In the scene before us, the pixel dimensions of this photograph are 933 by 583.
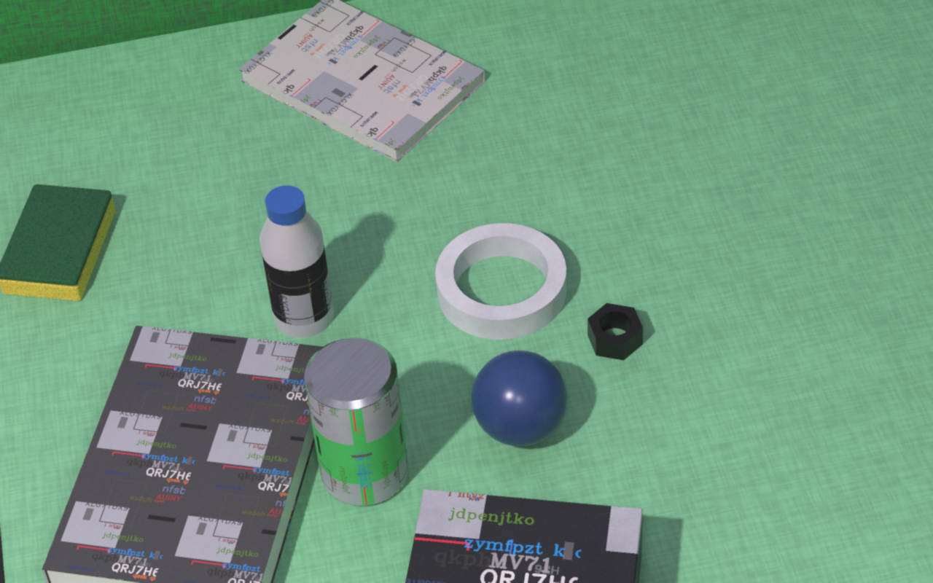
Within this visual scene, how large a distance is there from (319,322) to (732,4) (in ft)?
1.721

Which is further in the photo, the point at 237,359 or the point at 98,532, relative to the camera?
the point at 237,359

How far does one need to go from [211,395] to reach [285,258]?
0.118 meters

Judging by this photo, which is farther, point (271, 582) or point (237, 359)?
point (237, 359)

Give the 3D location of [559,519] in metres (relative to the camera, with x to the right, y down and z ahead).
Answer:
(0.065, 0.159, 1.453)

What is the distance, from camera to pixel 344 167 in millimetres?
1783

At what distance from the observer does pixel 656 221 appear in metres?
1.722

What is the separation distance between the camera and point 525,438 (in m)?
1.536

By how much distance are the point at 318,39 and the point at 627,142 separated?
30.2 centimetres

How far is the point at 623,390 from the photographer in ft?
5.262

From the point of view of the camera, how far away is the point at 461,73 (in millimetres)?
1834

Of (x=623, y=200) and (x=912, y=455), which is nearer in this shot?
(x=912, y=455)

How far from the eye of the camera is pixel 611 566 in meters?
1.424

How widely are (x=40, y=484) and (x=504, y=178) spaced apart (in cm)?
47.1

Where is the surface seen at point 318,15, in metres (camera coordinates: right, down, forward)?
(-0.135, -0.252, 1.896)

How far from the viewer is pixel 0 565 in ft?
8.252

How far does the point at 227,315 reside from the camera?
5.500 ft
